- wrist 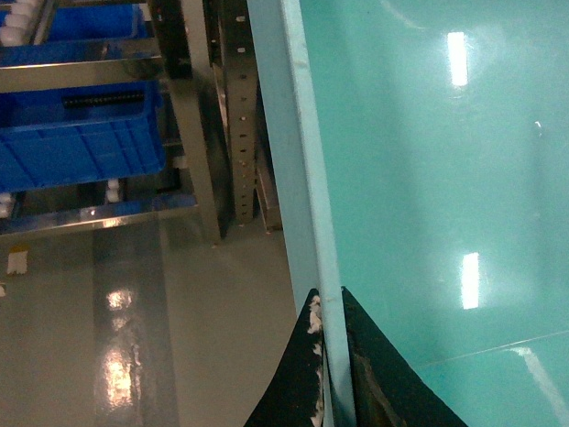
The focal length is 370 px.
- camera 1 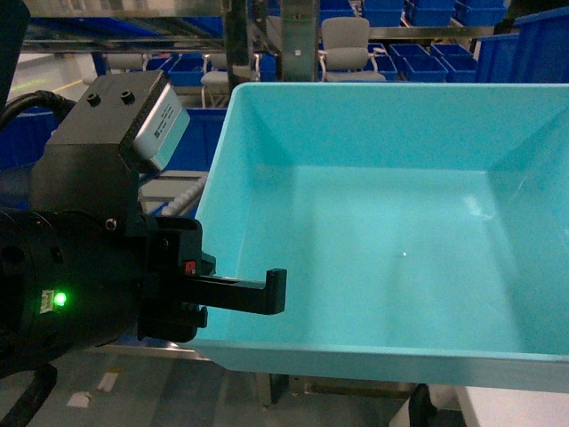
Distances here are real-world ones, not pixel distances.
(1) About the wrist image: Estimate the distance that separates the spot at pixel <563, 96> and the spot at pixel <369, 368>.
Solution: 219 mm
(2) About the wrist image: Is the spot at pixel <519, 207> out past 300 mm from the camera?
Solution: No
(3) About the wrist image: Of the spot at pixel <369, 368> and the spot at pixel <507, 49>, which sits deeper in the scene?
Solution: The spot at pixel <507, 49>
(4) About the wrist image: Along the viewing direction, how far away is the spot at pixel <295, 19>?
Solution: 74 mm
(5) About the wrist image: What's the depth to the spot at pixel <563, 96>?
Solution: 206 mm
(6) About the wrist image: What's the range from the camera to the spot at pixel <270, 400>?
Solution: 63 mm
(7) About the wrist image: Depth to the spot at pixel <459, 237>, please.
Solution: 190 mm
